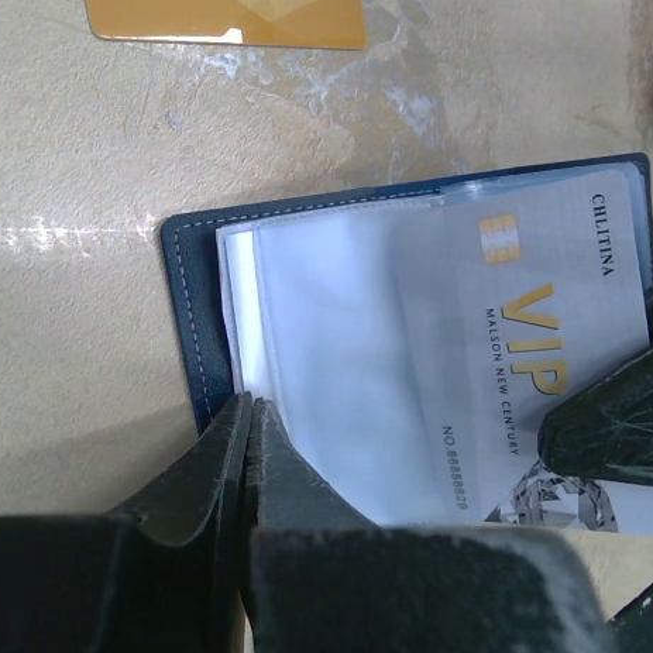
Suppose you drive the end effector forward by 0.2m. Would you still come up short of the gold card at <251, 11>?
No.
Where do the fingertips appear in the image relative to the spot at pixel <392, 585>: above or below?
Above.
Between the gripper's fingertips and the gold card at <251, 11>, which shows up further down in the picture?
The gripper's fingertips.
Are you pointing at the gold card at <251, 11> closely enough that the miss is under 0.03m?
No.
